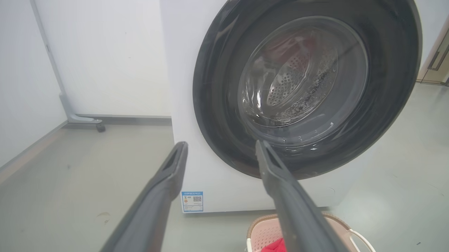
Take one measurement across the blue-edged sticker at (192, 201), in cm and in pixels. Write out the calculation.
Real size: about 6.7 cm
Endpoints: (182, 202), (203, 201)
Size in pixels = sqrt((203 - 182)^2 + (202 - 201)^2) = 21 px
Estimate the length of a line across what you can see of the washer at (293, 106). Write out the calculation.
Real size: about 48.9 cm
Endpoints: (172, 106), (403, 106)
Size in pixels = 403 - 172 = 231 px
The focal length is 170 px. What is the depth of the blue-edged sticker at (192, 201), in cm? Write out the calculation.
Depth = focal length * real size / size in pixels = 170 * 6.7 / 21 = 54.2 cm
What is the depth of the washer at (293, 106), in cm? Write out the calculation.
Depth = focal length * real size / size in pixels = 170 * 48.9 / 231 = 36.0 cm
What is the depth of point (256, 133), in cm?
43.9
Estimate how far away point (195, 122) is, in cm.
41.2
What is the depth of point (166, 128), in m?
1.152
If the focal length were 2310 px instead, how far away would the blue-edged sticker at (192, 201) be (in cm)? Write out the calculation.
Depth = focal length * real size / size in pixels = 2310 * 6.7 / 21 = 737.0 cm
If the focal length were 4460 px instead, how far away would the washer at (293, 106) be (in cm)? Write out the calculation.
Depth = focal length * real size / size in pixels = 4460 * 48.9 / 231 = 944.1 cm
